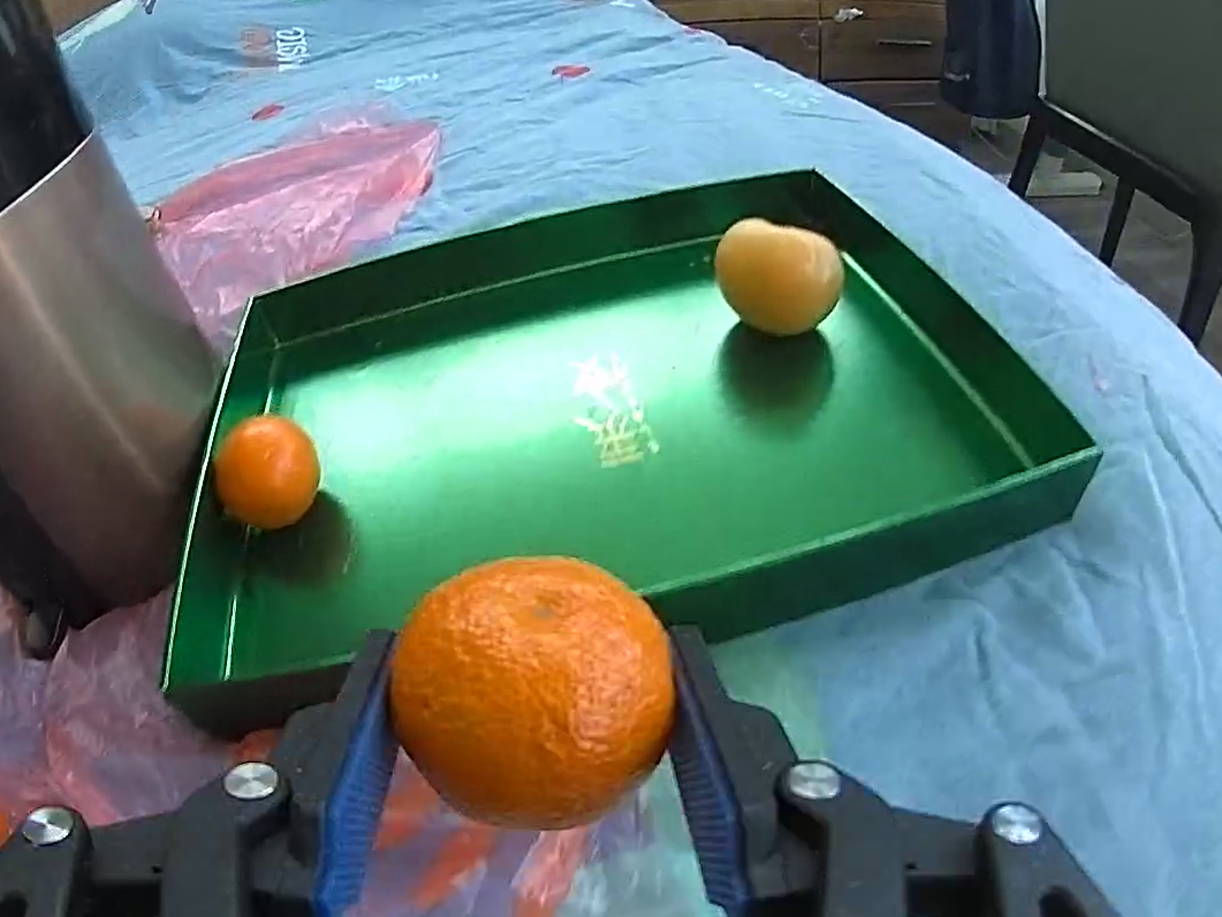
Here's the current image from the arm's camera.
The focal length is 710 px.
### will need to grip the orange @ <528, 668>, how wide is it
Around 4.2 centimetres, I'd say.

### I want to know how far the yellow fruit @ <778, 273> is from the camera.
That's 25.6 centimetres.

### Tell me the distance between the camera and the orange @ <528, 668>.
It's 9.4 centimetres away.

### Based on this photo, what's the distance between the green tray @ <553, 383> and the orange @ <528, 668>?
About 20.5 centimetres, straight-line.

